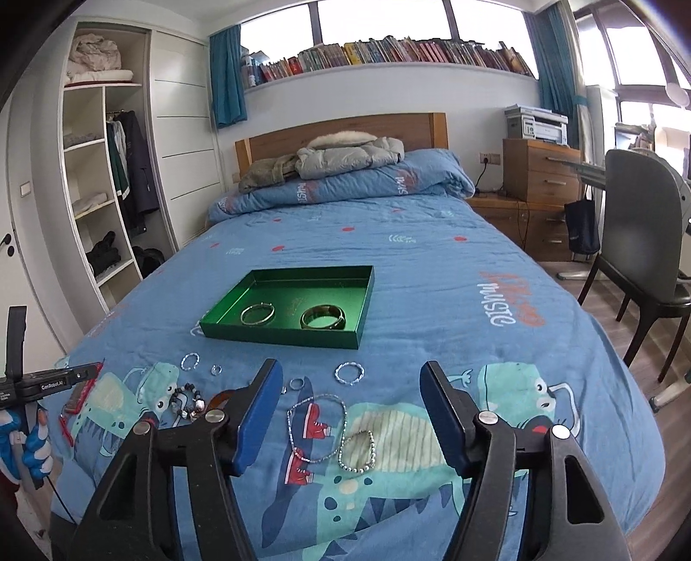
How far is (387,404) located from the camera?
0.977 feet

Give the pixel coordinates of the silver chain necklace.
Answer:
(318, 427)

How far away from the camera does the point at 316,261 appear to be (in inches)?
27.44

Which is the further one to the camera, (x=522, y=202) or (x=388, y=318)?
(x=522, y=202)

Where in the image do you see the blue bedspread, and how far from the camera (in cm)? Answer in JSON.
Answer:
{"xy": [432, 268], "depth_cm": 59.5}

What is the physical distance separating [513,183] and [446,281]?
1.56m

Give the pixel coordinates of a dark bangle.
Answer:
(323, 318)

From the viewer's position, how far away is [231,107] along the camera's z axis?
1.50 m

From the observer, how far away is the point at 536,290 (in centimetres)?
46.2

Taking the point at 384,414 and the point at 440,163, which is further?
the point at 440,163

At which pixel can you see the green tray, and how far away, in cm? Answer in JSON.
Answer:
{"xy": [302, 276], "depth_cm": 59.4}

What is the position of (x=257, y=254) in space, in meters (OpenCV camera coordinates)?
(-0.299, -0.128, 0.806)

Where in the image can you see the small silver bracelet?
(357, 451)

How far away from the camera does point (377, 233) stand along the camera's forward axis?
0.84m

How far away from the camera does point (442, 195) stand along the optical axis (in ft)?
4.35

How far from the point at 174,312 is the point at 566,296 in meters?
0.90

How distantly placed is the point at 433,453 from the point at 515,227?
167.6cm

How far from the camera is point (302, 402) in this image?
31.3cm

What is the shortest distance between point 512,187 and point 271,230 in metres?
1.64

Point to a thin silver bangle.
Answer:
[258, 314]

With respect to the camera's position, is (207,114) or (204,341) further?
(207,114)

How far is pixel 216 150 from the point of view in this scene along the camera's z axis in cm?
175.3

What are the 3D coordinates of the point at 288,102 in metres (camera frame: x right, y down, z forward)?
(-0.468, -1.421, 1.555)
